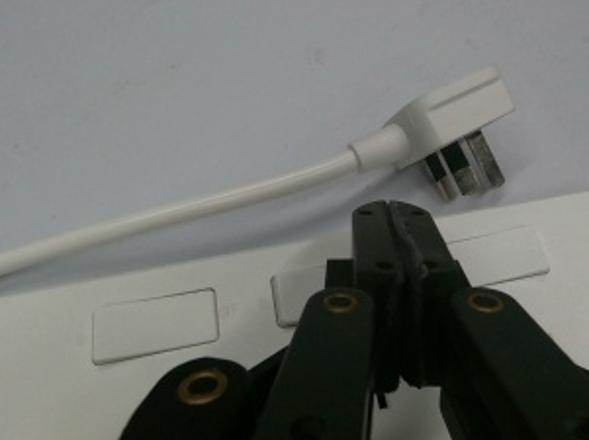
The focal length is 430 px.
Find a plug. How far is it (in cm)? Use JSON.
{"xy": [443, 120], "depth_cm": 12.3}
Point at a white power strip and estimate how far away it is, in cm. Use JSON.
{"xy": [77, 345], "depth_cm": 10.1}
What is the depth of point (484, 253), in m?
0.11
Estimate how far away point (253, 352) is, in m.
0.10
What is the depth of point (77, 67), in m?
0.17
